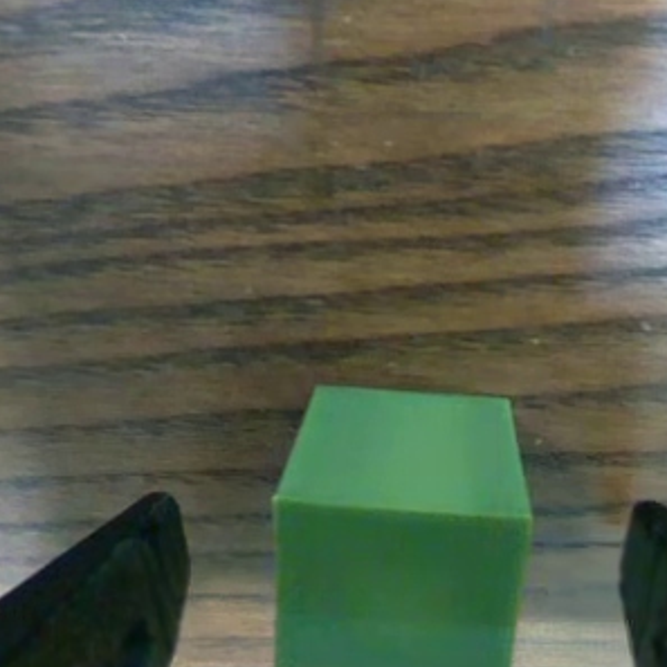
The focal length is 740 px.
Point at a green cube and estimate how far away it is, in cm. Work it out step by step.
Location: (400, 499)
Opposite edges: (276, 536), (525, 553)
Size in pixels = √((525 − 276)² + (553 − 536)²) = 250 px
True size ≈ 2.5 cm
Distance from the camera = focal length × true size ÷ size in pixels = 740 × 2.5 ÷ 250 = 7.4 cm
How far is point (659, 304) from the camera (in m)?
0.093
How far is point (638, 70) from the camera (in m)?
0.084
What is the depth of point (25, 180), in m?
0.090
